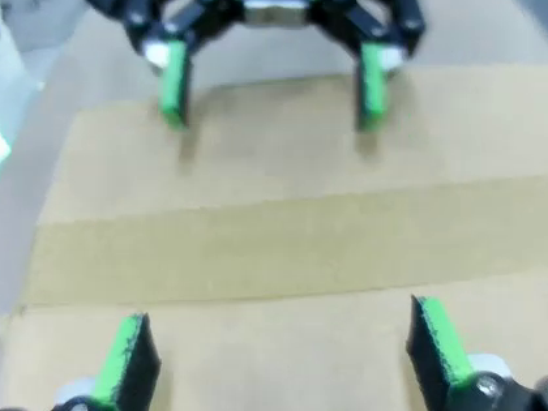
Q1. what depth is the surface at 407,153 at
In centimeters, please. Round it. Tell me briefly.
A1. 23 cm.

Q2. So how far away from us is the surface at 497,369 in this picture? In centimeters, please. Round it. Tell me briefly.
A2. About 10 cm from the camera.

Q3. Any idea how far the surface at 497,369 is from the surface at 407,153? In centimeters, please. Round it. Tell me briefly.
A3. Close to 15 cm.

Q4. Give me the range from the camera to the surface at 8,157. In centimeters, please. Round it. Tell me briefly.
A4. Estimated at 42 cm.

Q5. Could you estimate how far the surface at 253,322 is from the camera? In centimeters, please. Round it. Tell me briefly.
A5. About 18 cm from the camera.

